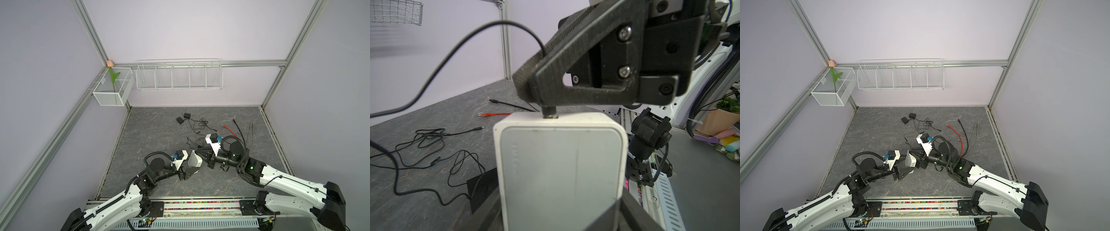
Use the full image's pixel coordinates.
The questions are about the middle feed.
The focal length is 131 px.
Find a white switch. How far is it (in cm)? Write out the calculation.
Position in the image: (560, 170)
Endpoints: (497, 171), (624, 171)
Span in the image = 624 - 497 = 127 px
Actual span: about 6.9 cm
Depth = focal length * actual span / span in the image = 131 * 6.9 / 127 = 7.1 cm
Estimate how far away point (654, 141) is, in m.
0.33
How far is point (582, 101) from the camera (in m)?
0.07
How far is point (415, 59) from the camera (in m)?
0.46
